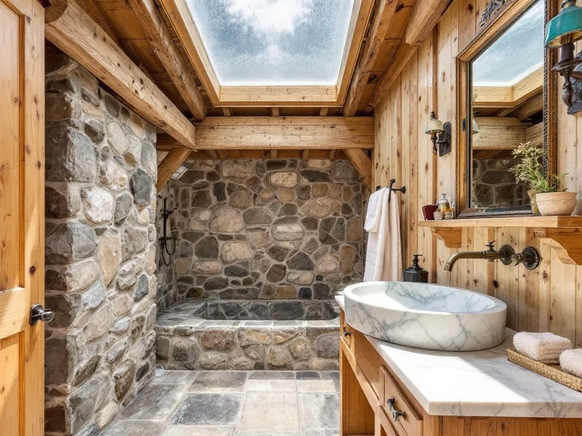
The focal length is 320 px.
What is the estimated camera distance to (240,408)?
6.89 feet

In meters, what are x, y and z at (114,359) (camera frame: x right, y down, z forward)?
(-1.08, 0.86, 1.95)

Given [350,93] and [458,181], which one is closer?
[458,181]

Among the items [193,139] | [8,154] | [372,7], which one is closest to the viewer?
[8,154]

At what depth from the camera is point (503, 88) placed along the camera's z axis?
114 centimetres

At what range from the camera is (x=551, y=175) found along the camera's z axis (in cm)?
91

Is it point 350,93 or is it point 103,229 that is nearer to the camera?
point 103,229

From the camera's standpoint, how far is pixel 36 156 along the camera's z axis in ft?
3.97

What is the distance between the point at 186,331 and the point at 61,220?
1393 mm

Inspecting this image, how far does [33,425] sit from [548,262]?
6.12 ft

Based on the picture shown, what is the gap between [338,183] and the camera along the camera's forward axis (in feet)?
12.5

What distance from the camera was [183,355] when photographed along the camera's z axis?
8.55 ft

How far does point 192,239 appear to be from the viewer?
12.4ft

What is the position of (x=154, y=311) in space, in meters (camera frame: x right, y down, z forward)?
(-1.08, 0.74, 2.54)

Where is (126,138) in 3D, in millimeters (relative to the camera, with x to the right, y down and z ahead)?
(-1091, -531, 2116)

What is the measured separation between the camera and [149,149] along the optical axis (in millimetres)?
2475

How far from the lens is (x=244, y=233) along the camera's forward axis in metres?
3.77

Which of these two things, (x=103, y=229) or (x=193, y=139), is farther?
(x=193, y=139)

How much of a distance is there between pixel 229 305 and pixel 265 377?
1299 mm

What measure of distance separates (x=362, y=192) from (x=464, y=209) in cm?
246

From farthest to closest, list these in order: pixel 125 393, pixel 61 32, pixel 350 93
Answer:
pixel 350 93, pixel 125 393, pixel 61 32

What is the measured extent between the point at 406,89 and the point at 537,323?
1.58 meters

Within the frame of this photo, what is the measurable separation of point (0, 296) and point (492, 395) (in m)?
1.43
